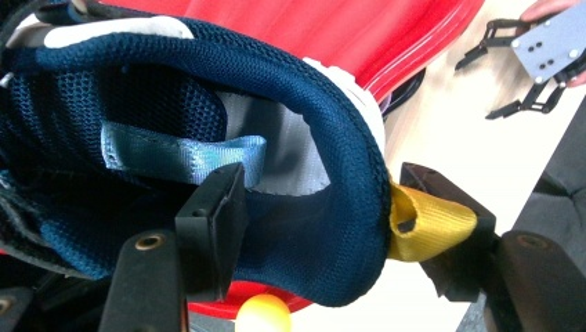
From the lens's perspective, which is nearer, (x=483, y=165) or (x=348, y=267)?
(x=348, y=267)

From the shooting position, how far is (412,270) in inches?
18.54

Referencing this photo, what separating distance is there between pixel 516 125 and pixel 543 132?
36 millimetres

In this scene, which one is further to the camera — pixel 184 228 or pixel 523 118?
pixel 523 118

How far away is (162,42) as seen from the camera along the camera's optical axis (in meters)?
0.092

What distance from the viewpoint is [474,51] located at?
15.99 inches

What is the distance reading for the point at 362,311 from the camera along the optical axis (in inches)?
19.44

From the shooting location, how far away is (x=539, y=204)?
21.24 inches

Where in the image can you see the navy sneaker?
(208, 139)

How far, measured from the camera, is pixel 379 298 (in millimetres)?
486

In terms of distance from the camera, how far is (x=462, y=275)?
0.068m

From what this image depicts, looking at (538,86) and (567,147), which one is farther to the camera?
(567,147)

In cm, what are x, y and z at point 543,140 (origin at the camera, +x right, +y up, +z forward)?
(35.1, 3.6, 41.7)

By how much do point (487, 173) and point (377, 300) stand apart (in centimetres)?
25.9

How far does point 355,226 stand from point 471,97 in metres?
0.450

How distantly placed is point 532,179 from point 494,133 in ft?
0.273

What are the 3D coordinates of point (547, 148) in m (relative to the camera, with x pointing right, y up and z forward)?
(0.357, 0.025, 0.417)

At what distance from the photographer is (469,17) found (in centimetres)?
16.0
